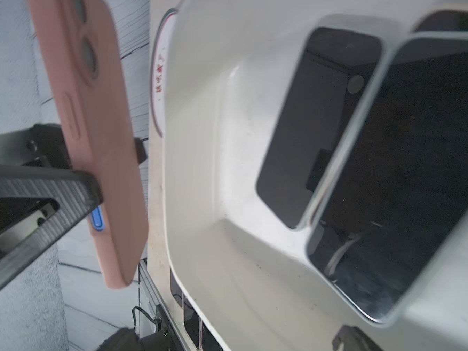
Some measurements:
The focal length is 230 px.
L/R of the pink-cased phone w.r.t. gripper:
left
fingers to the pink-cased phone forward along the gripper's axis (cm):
5.6
